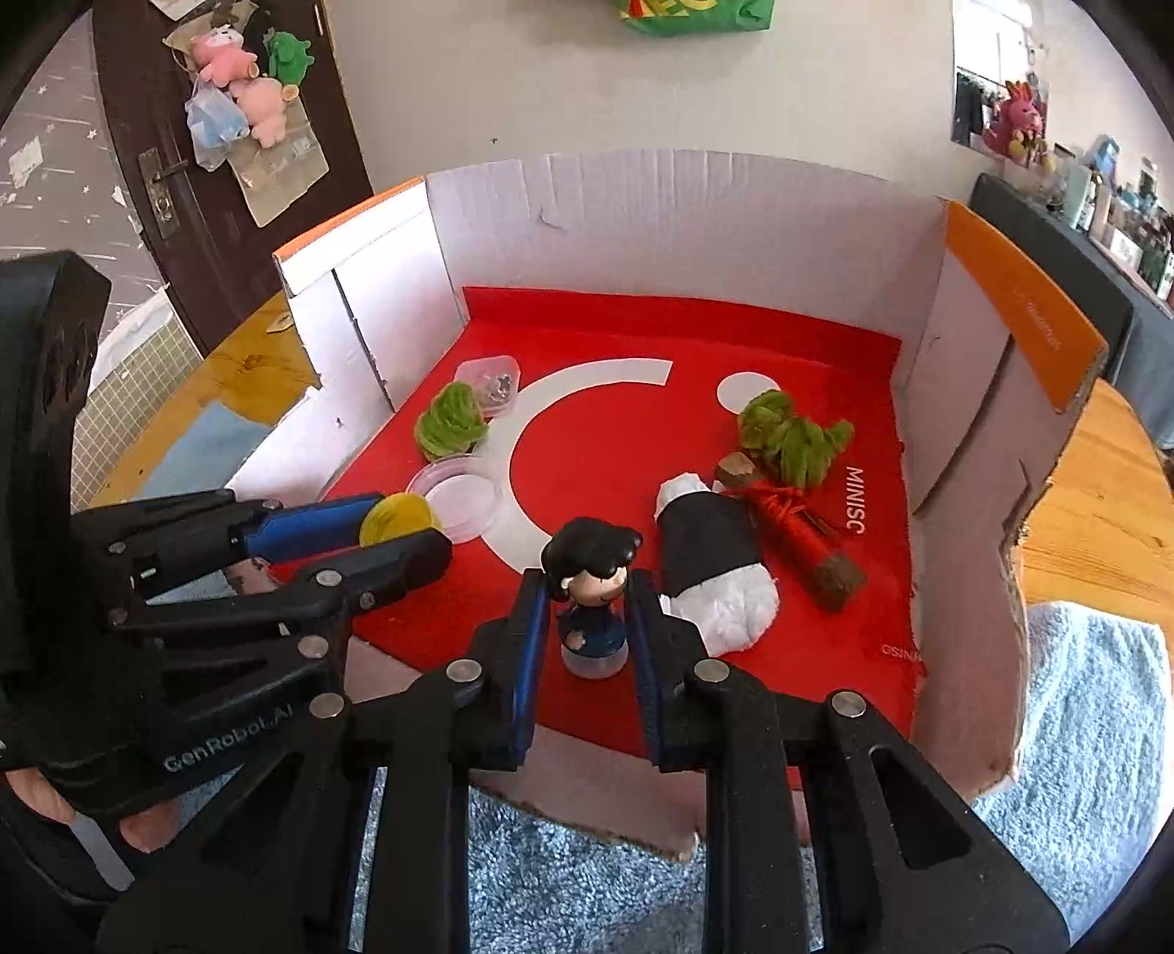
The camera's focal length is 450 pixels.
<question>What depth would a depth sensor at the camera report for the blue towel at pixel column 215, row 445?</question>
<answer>around 257 mm</answer>
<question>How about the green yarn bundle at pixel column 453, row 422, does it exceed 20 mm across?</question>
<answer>yes</answer>
